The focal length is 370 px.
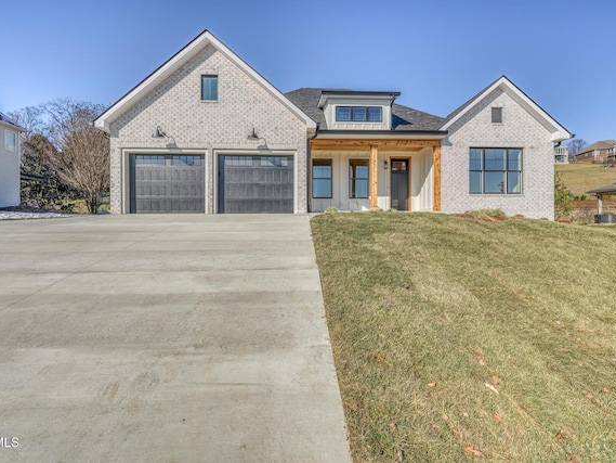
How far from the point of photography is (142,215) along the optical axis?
44.7ft

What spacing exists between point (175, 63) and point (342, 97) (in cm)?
696

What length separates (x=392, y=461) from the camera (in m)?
2.29

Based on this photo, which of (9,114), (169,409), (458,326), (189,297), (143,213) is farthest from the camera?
(9,114)

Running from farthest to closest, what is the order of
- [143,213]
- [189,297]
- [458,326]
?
[143,213]
[189,297]
[458,326]

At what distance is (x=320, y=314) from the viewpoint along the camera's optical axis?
14.1ft

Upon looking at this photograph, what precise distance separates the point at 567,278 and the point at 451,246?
1.91 metres

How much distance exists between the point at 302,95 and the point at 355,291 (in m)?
16.4

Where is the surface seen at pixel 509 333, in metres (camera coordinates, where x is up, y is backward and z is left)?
(-1.13, -4.07, -2.23)

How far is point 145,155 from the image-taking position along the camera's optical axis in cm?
1446

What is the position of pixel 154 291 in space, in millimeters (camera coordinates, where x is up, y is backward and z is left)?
(-806, -4976, 2081)

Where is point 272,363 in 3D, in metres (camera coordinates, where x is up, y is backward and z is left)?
(-1.20, -3.33, 0.32)

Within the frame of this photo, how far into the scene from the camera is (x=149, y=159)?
47.4ft

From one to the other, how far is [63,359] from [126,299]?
1.35 m

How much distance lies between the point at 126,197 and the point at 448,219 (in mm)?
11657

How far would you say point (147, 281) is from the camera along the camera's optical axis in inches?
211

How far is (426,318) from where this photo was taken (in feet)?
13.5

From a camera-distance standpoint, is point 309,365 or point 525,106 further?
point 525,106

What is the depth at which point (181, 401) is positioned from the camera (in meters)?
2.83

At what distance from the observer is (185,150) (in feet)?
47.1

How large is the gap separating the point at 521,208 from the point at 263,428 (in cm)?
1675

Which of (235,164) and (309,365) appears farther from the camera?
(235,164)

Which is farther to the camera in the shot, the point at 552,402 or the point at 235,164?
the point at 235,164
